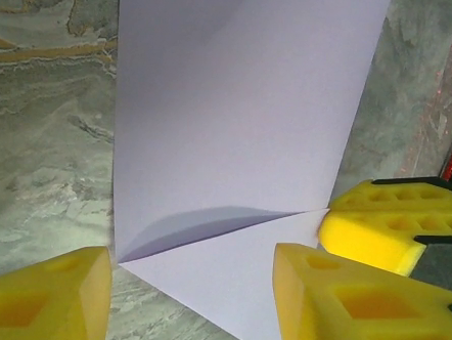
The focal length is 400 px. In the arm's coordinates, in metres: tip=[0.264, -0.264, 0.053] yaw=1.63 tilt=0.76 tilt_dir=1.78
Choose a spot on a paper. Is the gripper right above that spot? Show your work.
Paper: at (245, 95)
Spot straight below the gripper: (98, 200)
Gap right in the picture ≈ 0.064 m
Gap up in the picture ≈ 0.019 m
Picture right, in the arm's axes = (cos(yaw), sin(yaw)) = (cos(1.63), sin(1.63)) = (-0.059, 0.998)
Picture up, in the arm's axes = (-sin(yaw), cos(yaw)) = (-0.998, -0.059)
Move = gap right × picture right + gap up × picture up = 0.064 × (-0.059, 0.998) + 0.019 × (-0.998, -0.059) = (-0.023, 0.063) m
Target = tip + move = (0.264, -0.264) + (-0.023, 0.063) = (0.241, -0.201) m
Length of the move = √((-0.023)² + 0.063²) = 0.067 m
Lined up (within 0.02 m)? 0.067 ≥ 0.02, so no
